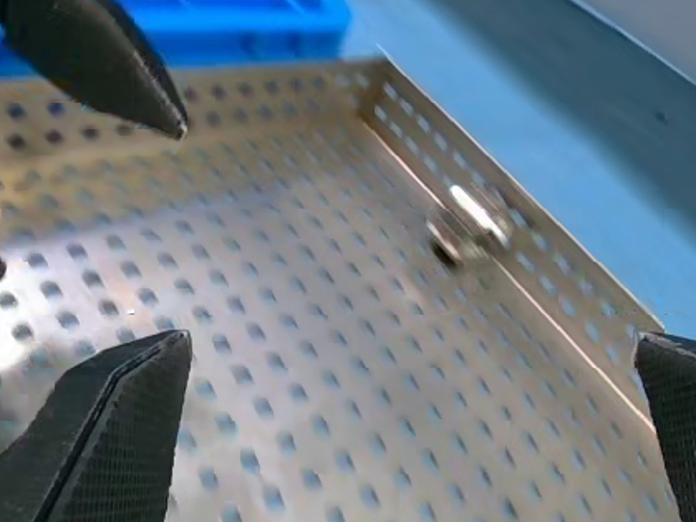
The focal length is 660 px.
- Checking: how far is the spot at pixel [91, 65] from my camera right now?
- About 15.9 centimetres
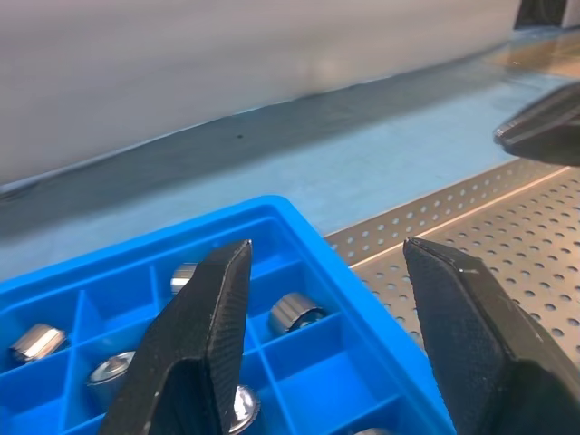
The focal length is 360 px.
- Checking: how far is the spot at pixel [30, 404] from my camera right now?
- About 20.8 centimetres
